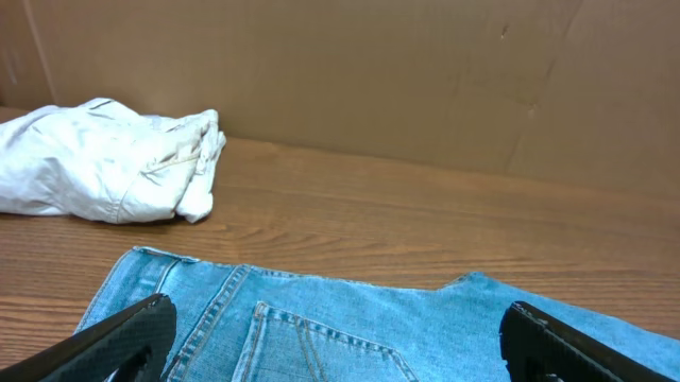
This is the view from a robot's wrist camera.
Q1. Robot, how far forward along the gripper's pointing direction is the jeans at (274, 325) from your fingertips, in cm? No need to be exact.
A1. About 13 centimeters along the axis.

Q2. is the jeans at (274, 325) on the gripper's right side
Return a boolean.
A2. False

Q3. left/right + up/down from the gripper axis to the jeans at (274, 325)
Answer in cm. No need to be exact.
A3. The in-plane displacement from the gripper axis to the jeans at (274, 325) amounts to 5 centimeters left and 14 centimeters down.

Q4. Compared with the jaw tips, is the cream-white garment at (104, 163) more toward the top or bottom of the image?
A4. The cream-white garment at (104, 163) is closer to the top edge than the jaw tips.

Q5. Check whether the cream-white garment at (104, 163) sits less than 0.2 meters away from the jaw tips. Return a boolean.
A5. False

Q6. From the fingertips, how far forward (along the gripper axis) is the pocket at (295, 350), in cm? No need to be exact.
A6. 11 centimeters.

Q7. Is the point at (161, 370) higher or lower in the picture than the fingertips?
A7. The point at (161, 370) is lower in the picture.

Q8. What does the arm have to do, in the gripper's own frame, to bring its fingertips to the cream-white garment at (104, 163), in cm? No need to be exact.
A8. It's 25 centimeters left, 6 centimeters down and 27 centimeters forward in the gripper's frame.

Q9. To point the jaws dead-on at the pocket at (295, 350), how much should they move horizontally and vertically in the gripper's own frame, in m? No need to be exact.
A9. The alignment correction needed for the pocket at (295, 350) in the gripper's own frame is 0.03 meters left and 0.14 meters down.

